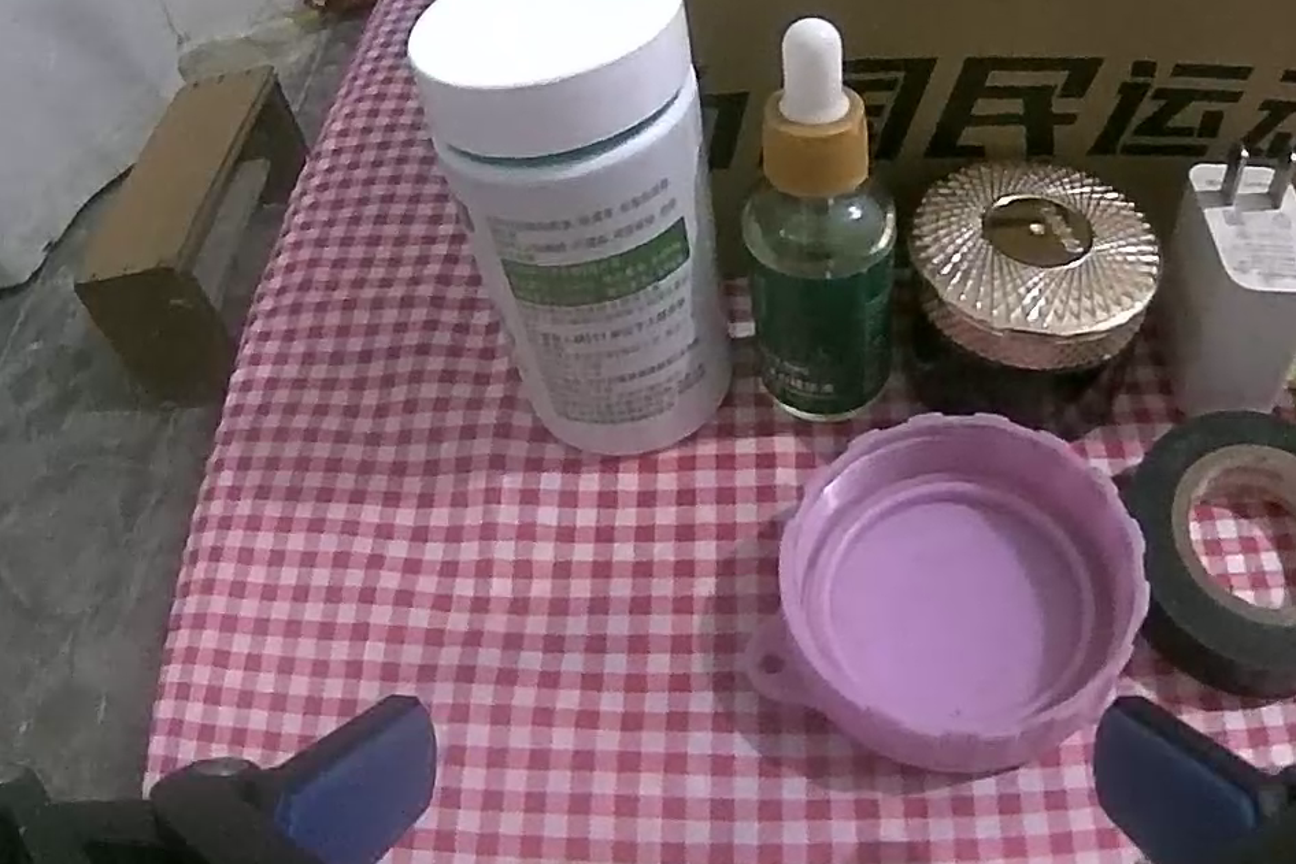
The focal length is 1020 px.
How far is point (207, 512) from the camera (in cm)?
23.7
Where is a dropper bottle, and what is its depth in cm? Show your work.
Position in the image: (821, 215)
Edges: (743, 219), (895, 219)
Span in pixels = 895 - 743 = 152 px
Real span ~ 3.2 cm
Depth = focal length * real span / span in pixels = 1020 * 3.2 / 152 = 21.5 cm
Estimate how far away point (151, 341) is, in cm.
79.7
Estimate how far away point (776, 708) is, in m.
0.202
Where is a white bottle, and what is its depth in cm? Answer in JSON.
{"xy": [554, 73], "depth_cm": 15.6}
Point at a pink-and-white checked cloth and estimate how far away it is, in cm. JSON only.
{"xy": [395, 530], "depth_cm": 23.2}
